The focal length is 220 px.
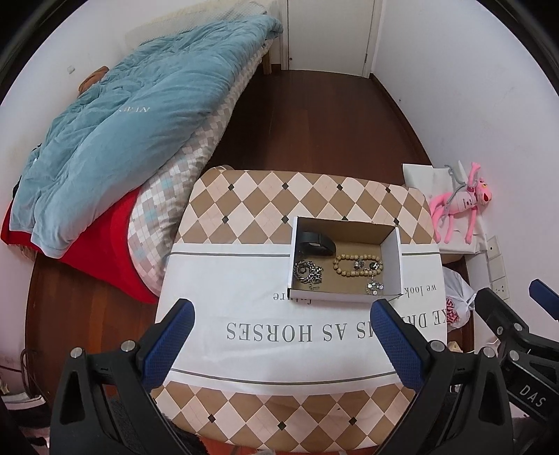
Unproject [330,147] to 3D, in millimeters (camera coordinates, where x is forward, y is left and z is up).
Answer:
(1147, -290, 521)

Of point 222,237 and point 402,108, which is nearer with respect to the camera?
point 222,237

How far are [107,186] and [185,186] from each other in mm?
203

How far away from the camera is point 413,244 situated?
1.279 ft

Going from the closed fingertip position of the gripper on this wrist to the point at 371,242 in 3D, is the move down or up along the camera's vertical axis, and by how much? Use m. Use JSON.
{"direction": "up", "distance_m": 0.026}

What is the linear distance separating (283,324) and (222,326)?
104 mm

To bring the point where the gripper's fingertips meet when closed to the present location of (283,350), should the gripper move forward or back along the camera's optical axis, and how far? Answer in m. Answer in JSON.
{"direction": "forward", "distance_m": 0.186}

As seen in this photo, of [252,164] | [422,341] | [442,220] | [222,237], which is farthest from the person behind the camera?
[252,164]

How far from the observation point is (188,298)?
0.356 meters

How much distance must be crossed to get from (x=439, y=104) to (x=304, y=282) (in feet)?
4.136

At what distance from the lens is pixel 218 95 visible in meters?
0.535

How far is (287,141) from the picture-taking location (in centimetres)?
117.2

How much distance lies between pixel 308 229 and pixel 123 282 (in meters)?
0.519

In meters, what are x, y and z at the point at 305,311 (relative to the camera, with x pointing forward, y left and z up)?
(0.344, -0.042, -0.123)

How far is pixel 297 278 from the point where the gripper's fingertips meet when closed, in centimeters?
23.9

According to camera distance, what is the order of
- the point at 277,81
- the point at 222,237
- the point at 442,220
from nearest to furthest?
the point at 222,237, the point at 442,220, the point at 277,81

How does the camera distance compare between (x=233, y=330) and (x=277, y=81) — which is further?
(x=277, y=81)

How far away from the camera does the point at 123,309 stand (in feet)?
2.445

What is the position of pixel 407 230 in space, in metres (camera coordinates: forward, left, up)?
(0.405, -0.273, 0.015)

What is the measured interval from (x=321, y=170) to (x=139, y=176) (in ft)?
2.904

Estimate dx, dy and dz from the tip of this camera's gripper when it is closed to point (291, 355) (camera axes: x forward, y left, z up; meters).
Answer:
(0.181, -0.019, -0.156)

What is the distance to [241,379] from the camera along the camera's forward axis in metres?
0.293

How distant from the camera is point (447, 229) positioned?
682mm

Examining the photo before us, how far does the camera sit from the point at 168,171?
18.18 inches

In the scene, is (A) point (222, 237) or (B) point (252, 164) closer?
(A) point (222, 237)

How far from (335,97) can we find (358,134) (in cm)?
53.6

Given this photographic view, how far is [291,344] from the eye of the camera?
1.050 ft
